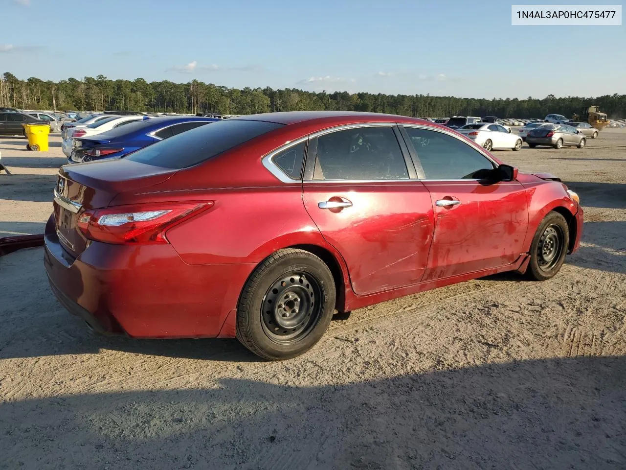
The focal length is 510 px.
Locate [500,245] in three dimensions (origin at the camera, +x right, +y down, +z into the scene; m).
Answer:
(1.70, 0.10, 4.60)

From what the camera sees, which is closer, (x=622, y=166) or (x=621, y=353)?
(x=621, y=353)

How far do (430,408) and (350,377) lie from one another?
55 cm

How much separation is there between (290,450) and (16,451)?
1335 millimetres

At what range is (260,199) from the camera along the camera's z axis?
3209 mm

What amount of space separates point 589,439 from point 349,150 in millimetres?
2371

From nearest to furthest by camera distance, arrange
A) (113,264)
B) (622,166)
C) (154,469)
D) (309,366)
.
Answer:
(154,469) < (113,264) < (309,366) < (622,166)

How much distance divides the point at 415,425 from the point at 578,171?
53.5 feet

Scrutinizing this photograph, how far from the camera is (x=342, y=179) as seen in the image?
3674mm

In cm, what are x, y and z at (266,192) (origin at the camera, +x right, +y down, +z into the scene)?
(-30, -27, 325)

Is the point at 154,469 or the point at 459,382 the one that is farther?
the point at 459,382

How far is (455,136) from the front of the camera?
175 inches

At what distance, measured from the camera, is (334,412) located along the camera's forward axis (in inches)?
114

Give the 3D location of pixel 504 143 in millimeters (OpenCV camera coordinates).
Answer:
(9947, -4738, 26391)

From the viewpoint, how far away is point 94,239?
9.70 feet

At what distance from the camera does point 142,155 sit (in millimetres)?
3939

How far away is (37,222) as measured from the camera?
7414mm

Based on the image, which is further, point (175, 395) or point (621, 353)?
point (621, 353)

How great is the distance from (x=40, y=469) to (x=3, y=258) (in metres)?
3.86

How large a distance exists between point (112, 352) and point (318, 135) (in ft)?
6.90

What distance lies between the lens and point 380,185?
3.82 m

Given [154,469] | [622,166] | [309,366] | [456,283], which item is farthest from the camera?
[622,166]

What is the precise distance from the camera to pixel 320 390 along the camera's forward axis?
3109mm
